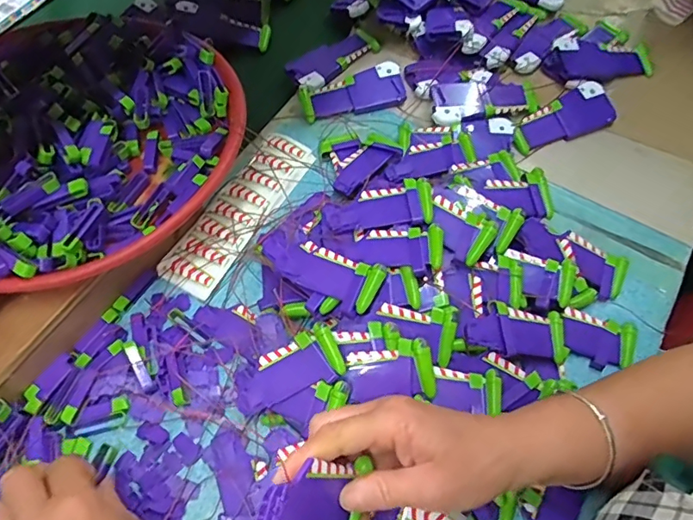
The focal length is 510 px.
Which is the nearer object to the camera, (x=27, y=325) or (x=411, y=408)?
(x=411, y=408)

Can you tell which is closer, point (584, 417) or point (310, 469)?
point (310, 469)

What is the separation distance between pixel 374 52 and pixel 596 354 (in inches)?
16.84

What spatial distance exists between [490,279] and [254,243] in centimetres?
21.3

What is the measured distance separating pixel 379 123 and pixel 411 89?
0.246 feet

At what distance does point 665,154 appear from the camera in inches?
22.19

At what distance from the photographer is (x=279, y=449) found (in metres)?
0.374

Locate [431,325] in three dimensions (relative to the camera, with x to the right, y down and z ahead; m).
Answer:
(0.067, 0.052, 0.405)

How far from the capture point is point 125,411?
1.328 feet

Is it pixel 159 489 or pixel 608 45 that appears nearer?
pixel 159 489

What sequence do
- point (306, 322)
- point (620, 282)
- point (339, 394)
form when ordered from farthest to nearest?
point (620, 282) → point (306, 322) → point (339, 394)

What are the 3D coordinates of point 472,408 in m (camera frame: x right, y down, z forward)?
(0.094, 0.112, 0.387)

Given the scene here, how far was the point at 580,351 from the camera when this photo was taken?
0.441 m

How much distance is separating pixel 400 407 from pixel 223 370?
7.42 inches

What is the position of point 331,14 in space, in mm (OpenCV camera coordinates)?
(-21, -322, 666)

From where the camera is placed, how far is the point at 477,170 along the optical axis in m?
0.506

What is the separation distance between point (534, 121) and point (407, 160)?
0.506 ft

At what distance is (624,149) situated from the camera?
582mm

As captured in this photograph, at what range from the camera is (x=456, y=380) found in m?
0.399

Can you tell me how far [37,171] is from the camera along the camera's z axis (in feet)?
1.327

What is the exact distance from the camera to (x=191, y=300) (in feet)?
1.512

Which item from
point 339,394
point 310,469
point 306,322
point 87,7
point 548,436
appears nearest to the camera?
point 310,469

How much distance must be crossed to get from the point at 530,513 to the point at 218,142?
0.391m
